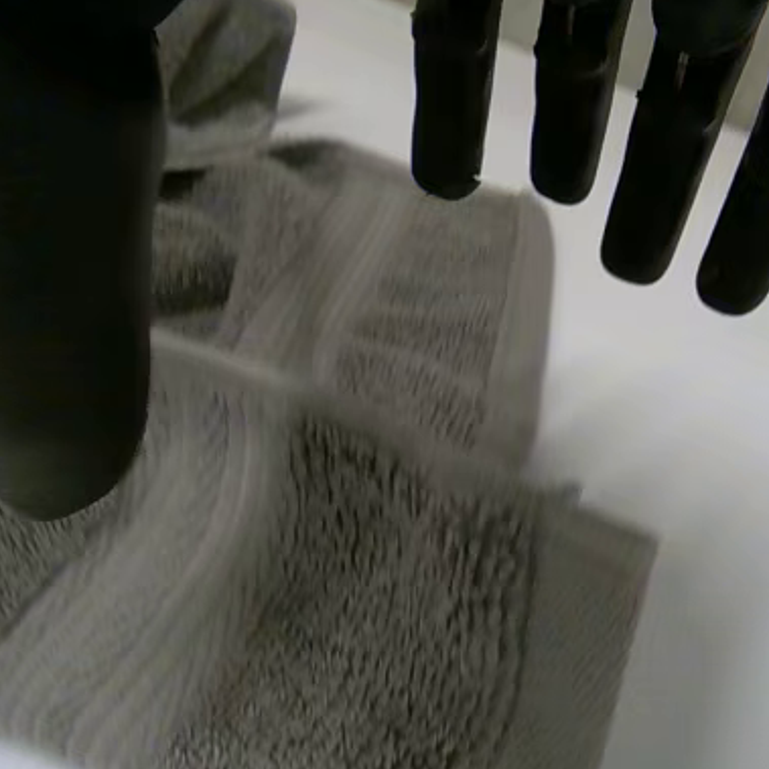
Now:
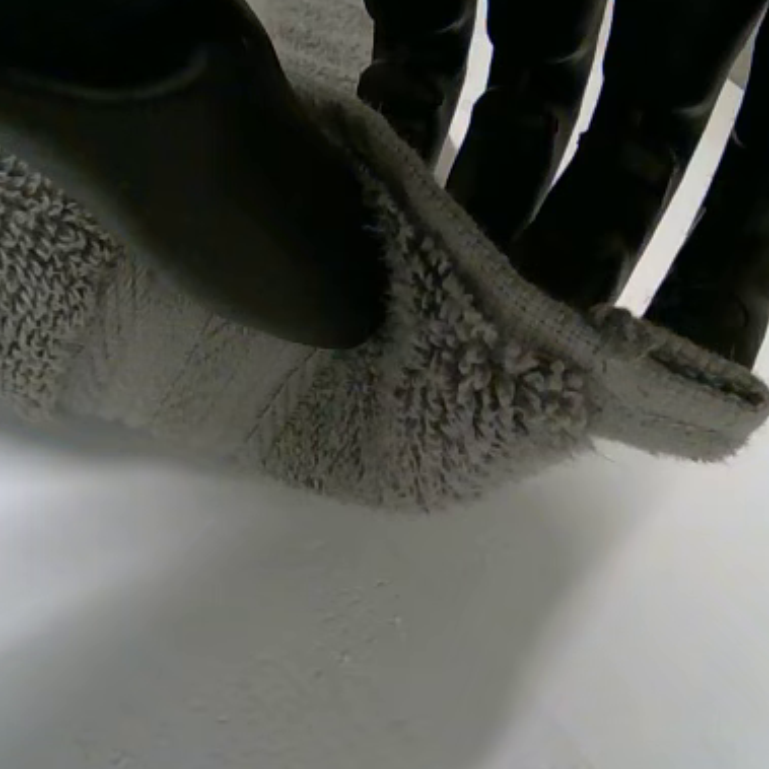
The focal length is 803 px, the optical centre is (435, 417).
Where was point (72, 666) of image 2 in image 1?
out of view
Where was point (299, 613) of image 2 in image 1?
out of view
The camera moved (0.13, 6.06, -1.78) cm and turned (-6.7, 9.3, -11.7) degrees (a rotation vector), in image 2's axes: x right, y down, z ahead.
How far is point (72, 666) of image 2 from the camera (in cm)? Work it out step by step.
Match in image 1: out of view, so can't triangulate
Estimated depth ≈ 12.8 cm
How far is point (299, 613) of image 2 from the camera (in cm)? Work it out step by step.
Match in image 1: out of view, so can't triangulate
Estimated depth ≈ 14.8 cm
